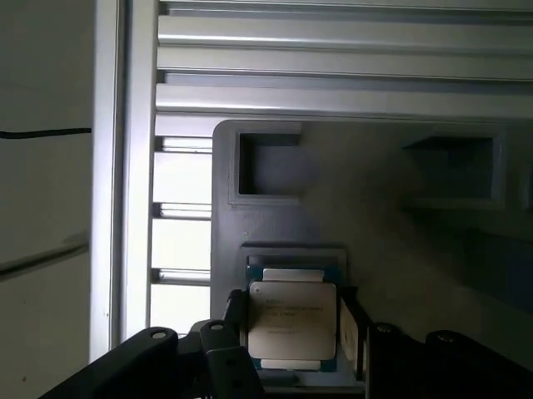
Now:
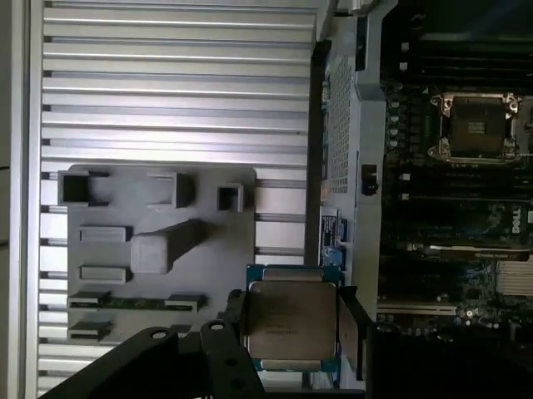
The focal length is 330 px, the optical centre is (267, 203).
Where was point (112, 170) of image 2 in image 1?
[307, 132]
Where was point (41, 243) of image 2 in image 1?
[151, 279]
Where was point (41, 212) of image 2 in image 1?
[152, 217]
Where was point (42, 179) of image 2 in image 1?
[154, 150]
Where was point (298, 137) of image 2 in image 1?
out of view
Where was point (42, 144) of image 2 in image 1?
[158, 81]
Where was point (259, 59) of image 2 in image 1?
out of view
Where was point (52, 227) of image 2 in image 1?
[177, 247]
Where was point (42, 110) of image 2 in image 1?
[158, 15]
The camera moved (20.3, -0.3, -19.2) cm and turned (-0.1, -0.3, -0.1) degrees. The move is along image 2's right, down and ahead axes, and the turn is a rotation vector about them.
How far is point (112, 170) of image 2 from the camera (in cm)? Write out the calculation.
Match in image 1: (307, 132)
Lens distortion: small
With the camera's turn undone = (307, 132) rotated by (0.1, 0.3, 0.1) degrees = (309, 131)
Parallax in x = 309 - 112 = 197 px
Pixels from centre = 309 - 267 = 42 px
Depth = (focal length * move right - pixels from centre * move ahead) / parallax = (330 * 20.3 - 42 * (-19.2)) / 197 = (6699 - (-806.4)) / 197 = 7505.4 / 197 = 38.1 cm
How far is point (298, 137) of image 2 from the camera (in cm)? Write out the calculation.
Match in image 1: out of view, so can't triangulate
Depth ≈ 37.8 cm
